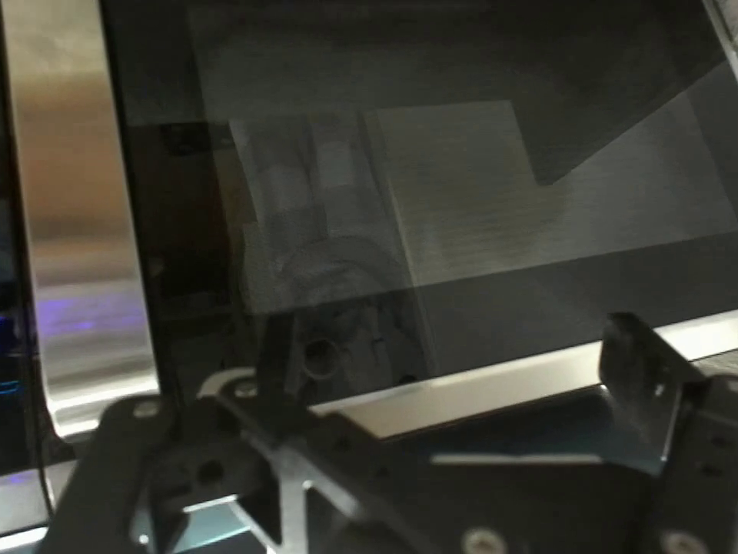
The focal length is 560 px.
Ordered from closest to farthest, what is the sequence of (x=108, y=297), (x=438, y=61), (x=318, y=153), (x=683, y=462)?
(x=683, y=462) < (x=108, y=297) < (x=318, y=153) < (x=438, y=61)

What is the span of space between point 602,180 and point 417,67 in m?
0.107

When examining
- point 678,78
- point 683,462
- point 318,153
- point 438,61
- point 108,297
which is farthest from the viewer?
point 678,78

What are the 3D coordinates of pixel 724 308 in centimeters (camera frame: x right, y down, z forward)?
(17.1, 1.5, 27.8)

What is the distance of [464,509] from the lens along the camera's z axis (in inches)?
2.96

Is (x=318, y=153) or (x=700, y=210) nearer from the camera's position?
(x=318, y=153)

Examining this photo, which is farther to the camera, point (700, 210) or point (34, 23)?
point (700, 210)

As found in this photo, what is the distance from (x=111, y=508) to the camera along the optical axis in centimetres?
8.1

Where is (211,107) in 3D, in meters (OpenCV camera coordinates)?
(-0.066, -0.071, 0.233)

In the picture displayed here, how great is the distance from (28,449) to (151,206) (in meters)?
0.094

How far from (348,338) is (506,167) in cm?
11.7

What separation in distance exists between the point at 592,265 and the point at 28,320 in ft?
0.771

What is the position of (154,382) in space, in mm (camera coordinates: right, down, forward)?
(-64, 32, 166)

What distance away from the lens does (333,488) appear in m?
0.083

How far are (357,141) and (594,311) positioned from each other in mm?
130

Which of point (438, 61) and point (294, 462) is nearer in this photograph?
point (294, 462)

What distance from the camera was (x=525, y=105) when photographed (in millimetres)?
286

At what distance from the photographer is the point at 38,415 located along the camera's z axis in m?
0.186

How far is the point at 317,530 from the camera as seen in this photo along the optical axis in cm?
10.0

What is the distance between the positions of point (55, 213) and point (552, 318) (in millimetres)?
196

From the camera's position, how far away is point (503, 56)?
0.293m

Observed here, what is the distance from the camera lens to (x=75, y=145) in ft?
0.580

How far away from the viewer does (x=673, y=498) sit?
7.8 centimetres
